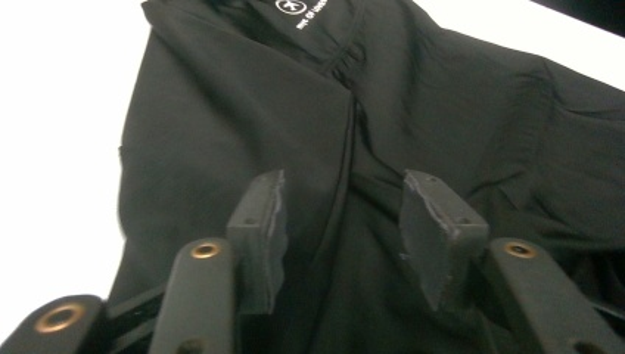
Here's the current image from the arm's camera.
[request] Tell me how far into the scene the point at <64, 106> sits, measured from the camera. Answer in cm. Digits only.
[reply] 16.6
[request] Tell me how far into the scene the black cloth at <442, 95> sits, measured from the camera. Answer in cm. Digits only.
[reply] 22.0
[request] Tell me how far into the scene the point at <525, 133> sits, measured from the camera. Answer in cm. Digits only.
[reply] 20.8
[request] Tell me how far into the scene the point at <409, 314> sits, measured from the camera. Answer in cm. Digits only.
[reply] 12.2
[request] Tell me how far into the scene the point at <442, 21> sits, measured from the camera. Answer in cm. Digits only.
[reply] 28.2
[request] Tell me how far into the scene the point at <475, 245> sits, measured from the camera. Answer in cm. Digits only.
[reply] 6.9
